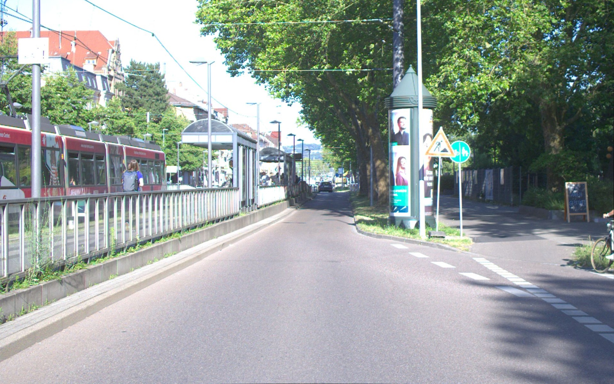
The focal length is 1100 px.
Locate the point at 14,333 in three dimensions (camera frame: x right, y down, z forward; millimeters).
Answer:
(-2850, 1414, 10763)

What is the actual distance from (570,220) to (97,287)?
92.6 ft

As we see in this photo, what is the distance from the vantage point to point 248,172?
123 feet

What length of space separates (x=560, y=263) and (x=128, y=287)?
432 inches

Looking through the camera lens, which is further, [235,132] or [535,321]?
[235,132]

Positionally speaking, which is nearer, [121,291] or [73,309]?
[73,309]

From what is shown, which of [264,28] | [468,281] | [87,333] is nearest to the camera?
[87,333]

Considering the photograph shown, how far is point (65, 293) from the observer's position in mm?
12629

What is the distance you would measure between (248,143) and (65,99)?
45.6 m

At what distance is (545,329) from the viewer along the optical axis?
12.5 metres

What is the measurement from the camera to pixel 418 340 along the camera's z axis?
11.5 meters

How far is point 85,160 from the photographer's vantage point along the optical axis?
126ft

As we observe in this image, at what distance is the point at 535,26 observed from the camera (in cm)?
3678

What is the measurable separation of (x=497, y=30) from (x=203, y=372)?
31.5 m

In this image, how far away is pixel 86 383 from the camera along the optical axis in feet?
29.2

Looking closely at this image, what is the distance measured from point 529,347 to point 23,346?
4976mm

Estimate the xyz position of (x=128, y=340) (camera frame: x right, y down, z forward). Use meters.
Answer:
(-1.83, 1.56, 11.33)

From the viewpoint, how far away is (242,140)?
36005 millimetres

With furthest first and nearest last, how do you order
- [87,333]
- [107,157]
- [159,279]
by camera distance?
[107,157] > [159,279] > [87,333]

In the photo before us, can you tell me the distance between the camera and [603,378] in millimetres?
9257

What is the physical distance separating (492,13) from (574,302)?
25.5 m

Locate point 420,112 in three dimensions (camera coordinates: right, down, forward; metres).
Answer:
(3.72, -2.40, 35.26)

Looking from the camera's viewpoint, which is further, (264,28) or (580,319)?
(264,28)
